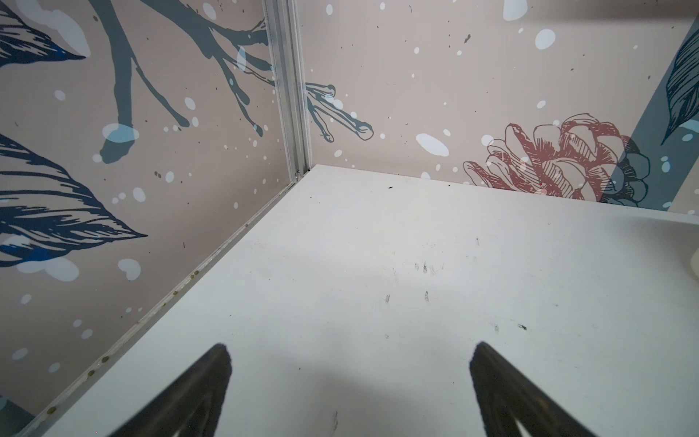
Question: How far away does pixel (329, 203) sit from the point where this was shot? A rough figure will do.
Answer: 15 in

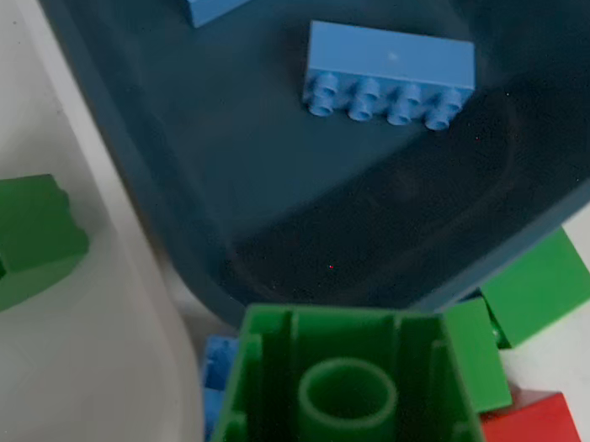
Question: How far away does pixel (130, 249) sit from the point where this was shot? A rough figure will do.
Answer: 6 in

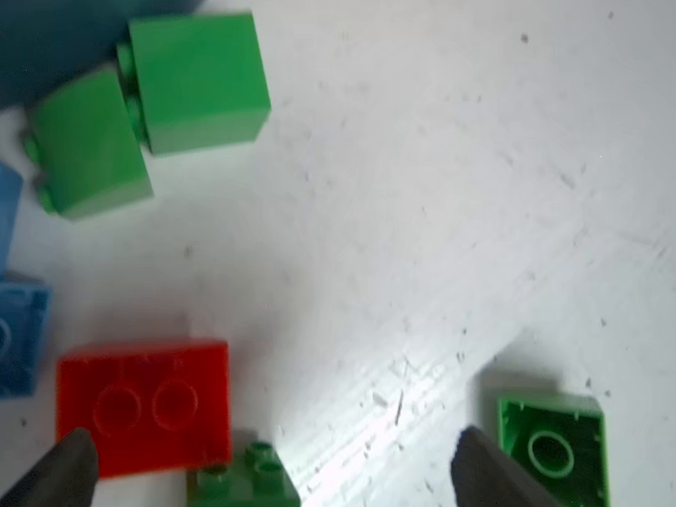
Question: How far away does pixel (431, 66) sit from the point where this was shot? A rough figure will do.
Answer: 7 in

